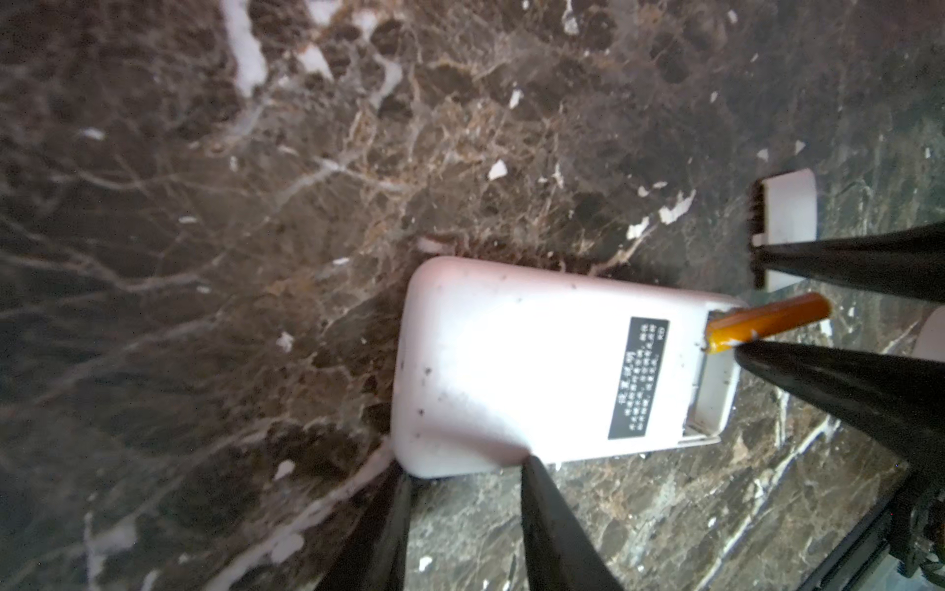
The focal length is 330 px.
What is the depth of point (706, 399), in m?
0.126
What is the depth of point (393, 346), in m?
0.092
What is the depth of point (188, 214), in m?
0.071
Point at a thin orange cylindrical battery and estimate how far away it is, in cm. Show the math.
Pixel: (749, 325)
Edges: (706, 339), (827, 300)
Apparent span = √((827 - 706)² + (339 - 300)²) = 127 px
Physical span ≈ 4.7 cm
Depth = focal length · physical span / apparent span = 330 · 4.7 / 127 = 12.2 cm
